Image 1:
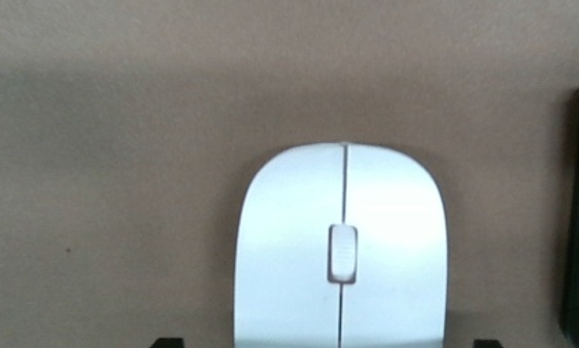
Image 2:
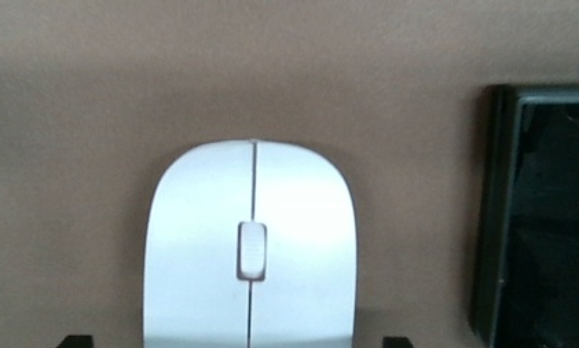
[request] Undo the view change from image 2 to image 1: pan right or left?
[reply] Right.
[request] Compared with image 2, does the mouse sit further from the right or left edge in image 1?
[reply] Left.
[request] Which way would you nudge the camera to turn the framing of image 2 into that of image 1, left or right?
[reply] Left.
